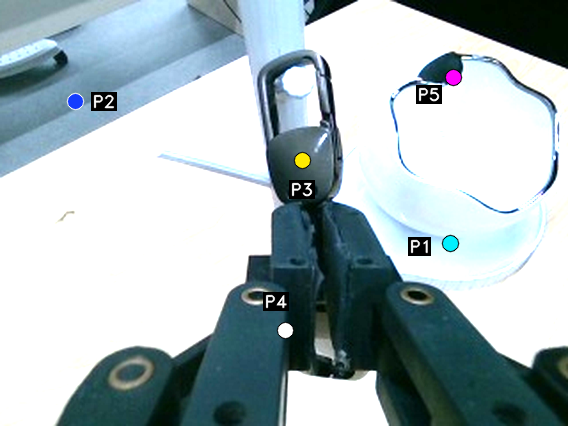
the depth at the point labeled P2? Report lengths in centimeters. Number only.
147.8
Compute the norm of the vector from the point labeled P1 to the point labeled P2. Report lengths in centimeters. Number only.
157.9
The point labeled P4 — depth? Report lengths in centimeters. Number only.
6.3
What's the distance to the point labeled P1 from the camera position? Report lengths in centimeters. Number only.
29.3
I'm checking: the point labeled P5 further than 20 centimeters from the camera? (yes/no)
Yes.
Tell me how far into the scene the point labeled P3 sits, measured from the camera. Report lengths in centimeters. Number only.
11.9
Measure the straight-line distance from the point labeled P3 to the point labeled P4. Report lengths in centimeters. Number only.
6.6
